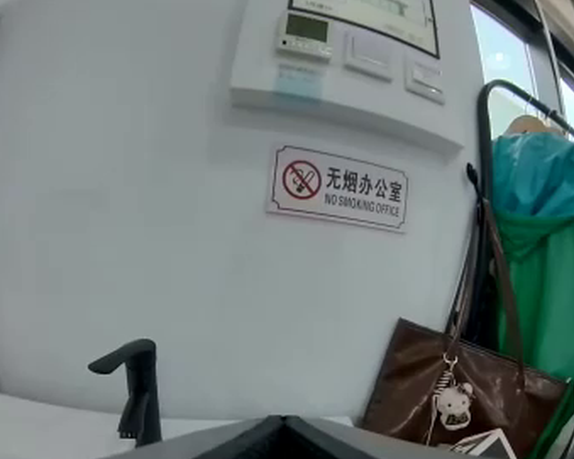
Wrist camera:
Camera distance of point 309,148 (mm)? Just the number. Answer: 435
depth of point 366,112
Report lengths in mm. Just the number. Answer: 409
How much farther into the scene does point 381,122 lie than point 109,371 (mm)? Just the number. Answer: 232
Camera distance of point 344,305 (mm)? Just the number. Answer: 425
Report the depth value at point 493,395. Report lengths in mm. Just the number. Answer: 306
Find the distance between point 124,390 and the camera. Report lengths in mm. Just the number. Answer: 339
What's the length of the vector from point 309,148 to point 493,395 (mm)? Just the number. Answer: 529
